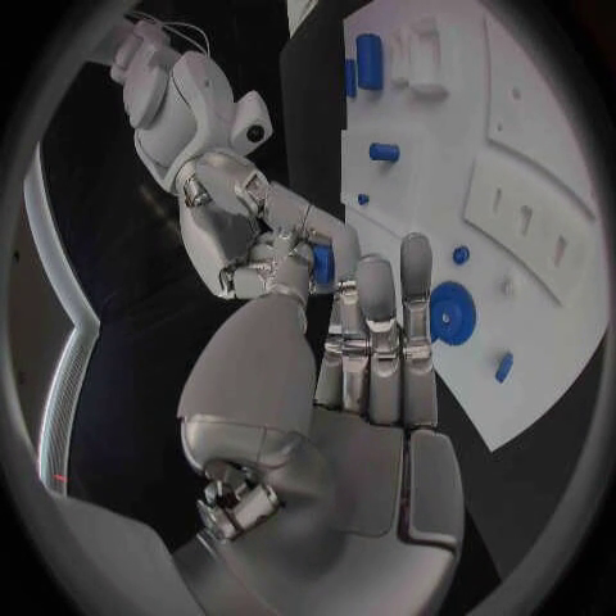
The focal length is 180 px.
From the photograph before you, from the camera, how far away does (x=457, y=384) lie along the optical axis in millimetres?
173

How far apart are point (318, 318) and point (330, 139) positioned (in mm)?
640

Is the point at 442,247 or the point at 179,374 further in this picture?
the point at 179,374

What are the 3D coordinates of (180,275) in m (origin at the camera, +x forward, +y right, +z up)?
(1.173, -1.035, 0.212)

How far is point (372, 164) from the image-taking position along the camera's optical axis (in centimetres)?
19.5

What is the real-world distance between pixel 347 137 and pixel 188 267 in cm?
144.9

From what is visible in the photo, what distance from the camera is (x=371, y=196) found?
0.221 meters

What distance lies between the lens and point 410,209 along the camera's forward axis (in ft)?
0.567

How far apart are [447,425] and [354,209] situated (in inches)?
12.62

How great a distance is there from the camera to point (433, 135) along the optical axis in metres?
0.116

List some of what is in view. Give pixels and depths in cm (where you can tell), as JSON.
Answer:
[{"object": "small blue peg", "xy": [503, 367]}, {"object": "blue round gear-like disc", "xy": [451, 312], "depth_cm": 14.9}]

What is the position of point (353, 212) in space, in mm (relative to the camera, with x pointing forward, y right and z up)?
(288, 76, 135)

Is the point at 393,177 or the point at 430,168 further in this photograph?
the point at 393,177

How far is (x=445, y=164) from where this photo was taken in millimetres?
117

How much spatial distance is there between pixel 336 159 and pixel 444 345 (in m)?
0.308

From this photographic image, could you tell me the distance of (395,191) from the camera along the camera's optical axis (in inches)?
7.06

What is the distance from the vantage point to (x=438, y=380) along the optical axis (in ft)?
0.691

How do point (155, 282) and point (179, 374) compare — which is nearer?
point (179, 374)
